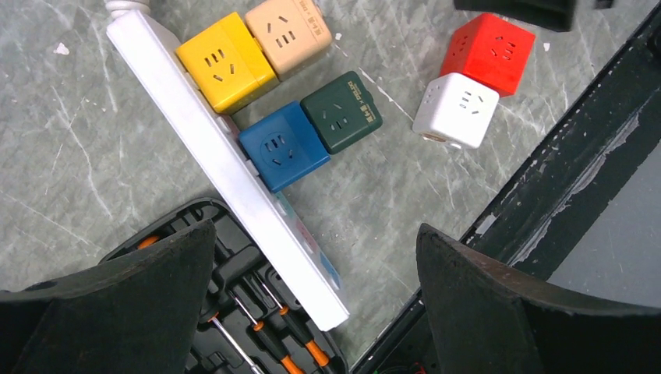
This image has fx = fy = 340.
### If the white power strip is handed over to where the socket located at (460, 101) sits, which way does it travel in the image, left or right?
right

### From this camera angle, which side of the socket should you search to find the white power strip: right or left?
left

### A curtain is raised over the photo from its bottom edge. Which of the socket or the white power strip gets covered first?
the socket

